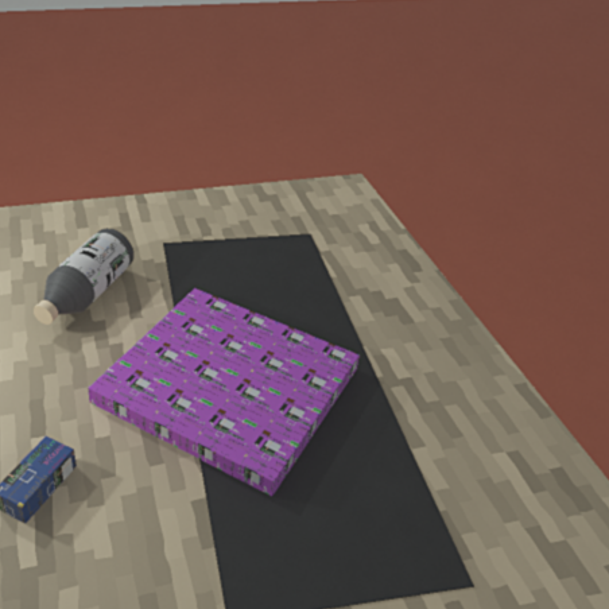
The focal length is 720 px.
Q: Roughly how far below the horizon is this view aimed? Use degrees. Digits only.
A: 39
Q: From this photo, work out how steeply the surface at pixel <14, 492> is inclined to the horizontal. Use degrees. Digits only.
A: 1
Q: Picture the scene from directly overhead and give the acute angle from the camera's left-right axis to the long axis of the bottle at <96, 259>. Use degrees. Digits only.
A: 70
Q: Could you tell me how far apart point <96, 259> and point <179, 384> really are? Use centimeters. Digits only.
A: 24
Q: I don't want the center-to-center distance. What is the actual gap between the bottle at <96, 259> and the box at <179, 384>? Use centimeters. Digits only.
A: 10
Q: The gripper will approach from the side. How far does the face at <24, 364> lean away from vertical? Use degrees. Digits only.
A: 90
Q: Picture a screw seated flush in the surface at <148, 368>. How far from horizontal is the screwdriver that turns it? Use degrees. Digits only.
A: 90
